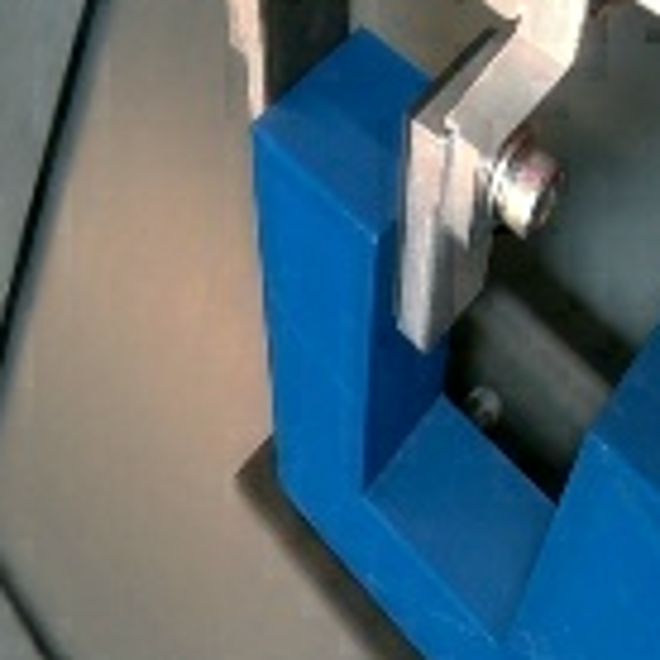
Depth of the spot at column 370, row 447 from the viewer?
Approximately 165 mm
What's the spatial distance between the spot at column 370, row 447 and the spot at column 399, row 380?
Approximately 14 mm
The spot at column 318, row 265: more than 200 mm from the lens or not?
No
